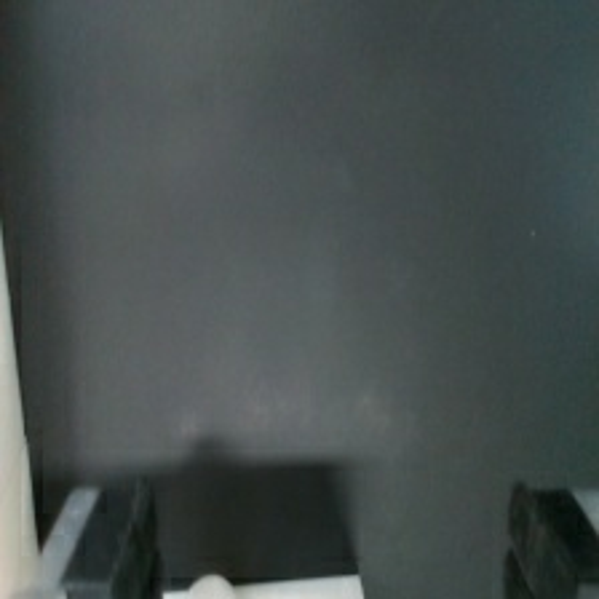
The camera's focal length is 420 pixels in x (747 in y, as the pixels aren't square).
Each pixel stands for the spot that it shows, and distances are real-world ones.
The Euclidean distance from the spot at pixel [290, 282] to the spot at pixel [148, 266] measures 4.1 centimeters.
With the spot at pixel [209, 118] set to zero depth, the spot at pixel [565, 303] sits at 3.2 centimeters.
The distance between the camera and the spot at pixel [290, 282] comes out to 12.9 centimeters.
Relative to the camera, the spot at pixel [148, 266] sits at a depth of 12.2 centimeters.
The spot at pixel [207, 402] is at a depth of 13.6 centimeters.
The spot at pixel [180, 552] sits 15.0 centimeters from the camera.
Between the spot at pixel [180, 552] and the spot at pixel [362, 525], the distance is 6.6 centimeters.
In camera coordinates, the spot at pixel [362, 525] has a depth of 15.9 centimeters.
